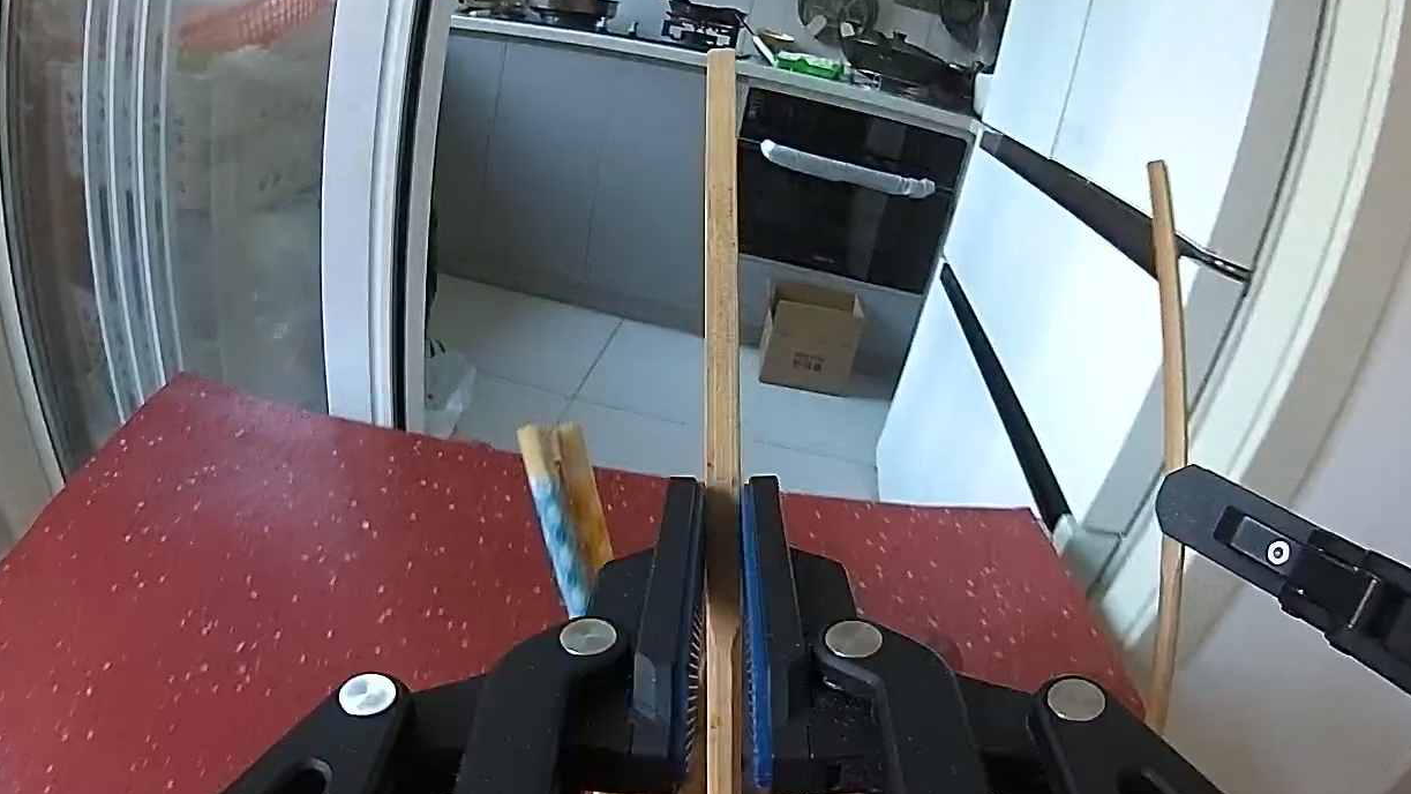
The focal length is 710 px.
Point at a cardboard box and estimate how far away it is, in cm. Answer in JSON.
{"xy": [809, 339], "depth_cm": 181.2}
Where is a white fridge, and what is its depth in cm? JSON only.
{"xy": [1120, 44], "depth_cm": 69.3}
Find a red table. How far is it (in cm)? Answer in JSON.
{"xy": [196, 564], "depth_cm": 32.2}
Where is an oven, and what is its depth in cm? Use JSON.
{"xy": [849, 206], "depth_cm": 184.9}
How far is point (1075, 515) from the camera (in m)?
0.605
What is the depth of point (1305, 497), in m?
0.388
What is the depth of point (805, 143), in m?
1.798
